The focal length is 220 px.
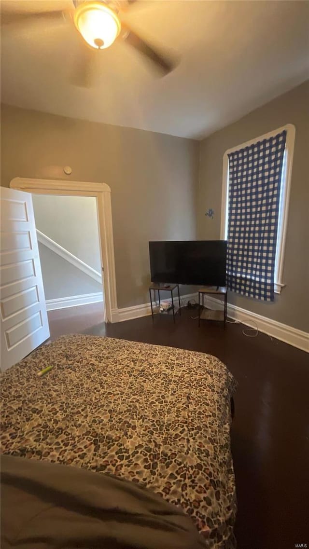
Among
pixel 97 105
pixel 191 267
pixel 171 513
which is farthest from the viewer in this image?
pixel 191 267

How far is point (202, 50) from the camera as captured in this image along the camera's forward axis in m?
1.79

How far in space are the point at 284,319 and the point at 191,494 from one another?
2.52 metres

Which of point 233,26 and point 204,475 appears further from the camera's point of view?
point 233,26

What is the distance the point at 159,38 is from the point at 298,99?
5.30ft

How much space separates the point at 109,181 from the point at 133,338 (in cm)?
223

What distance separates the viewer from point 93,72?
6.40 ft

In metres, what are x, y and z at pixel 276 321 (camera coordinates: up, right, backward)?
(-0.60, 1.58, -2.84)

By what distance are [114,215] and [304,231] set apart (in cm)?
243

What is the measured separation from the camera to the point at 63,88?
86.6 inches

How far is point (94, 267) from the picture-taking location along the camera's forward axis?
15.4 feet

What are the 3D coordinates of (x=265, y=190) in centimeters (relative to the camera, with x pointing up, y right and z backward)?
(105, 139, -274)

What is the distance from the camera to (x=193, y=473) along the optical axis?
783mm

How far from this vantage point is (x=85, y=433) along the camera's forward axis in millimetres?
934

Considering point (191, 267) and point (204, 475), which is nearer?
point (204, 475)

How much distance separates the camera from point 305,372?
7.22ft

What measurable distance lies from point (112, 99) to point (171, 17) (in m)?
1.09

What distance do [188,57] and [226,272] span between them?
2.51 m

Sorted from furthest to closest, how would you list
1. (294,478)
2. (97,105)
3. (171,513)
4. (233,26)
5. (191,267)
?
(191,267) > (97,105) > (233,26) > (294,478) > (171,513)

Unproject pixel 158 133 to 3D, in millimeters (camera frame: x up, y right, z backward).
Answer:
(2152, 55, -3338)

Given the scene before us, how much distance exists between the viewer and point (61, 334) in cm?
317

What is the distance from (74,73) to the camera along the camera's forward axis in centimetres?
197

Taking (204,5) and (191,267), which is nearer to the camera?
(204,5)
